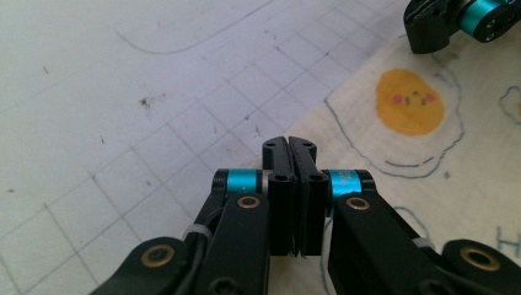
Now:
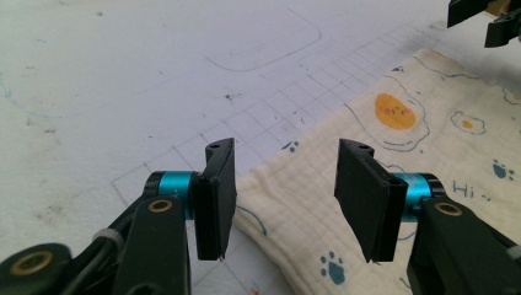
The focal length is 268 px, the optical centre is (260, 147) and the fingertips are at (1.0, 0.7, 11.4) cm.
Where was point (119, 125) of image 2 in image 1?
out of view
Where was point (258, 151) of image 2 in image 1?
[180, 198]
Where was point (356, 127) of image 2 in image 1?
[340, 144]
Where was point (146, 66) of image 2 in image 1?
[24, 63]
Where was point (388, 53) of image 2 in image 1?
out of view
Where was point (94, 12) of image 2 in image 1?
out of view
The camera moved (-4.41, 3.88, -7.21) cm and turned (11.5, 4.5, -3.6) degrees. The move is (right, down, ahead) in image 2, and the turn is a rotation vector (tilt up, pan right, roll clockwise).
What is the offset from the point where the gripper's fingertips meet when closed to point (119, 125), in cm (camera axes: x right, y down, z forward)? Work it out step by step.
Same point in image 1: out of view, so can't triangulate
Depth ≈ 17.1 cm
Right of the camera = (x - centre x) * depth / focal length = (119 - 260) * 17.1 / 268 = -9.0 cm
Down from the camera = (y - centre y) * depth / focal length = (125 - 147) * 17.1 / 268 = -1.4 cm
From the fingertips = (right, down, depth) - fingertips = (-9.0, -1.4, 17.1) - (1.0, 0.7, 11.4) = (-10.0, -2.1, 5.7) cm
Between the fingers? no
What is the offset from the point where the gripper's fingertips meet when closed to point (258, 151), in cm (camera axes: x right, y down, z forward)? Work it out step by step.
Same point in image 1: (180, 198)
Lens distortion: small
Without the rotation = (180, 198) rotated by (-11.5, -4.5, 3.6) degrees = (146, 253)
Parallax in x = 146 - 258 = -112 px
Pixels from centre = 146 - 260 = -114 px
Depth = (focal length * move right - pixels from centre * move ahead) / parallax = (268 * (-4.41) - (-114) * (-7.21)) / (-112) = (-1181.88 - 821.94) / (-112) = -2003.82 / (-112) = 17.9 cm
Right of the camera = (x - centre x) * depth / focal length = (258 - 260) * 17.9 / 268 = -0.1 cm
Down from the camera = (y - centre y) * depth / focal length = (151 - 147) * 17.9 / 268 = 0.3 cm
From the fingertips = (right, down, depth) - fingertips = (-0.1, 0.3, 17.9) - (1.0, 0.7, 11.4) = (-1.1, -0.4, 6.5) cm
Between the fingers? no
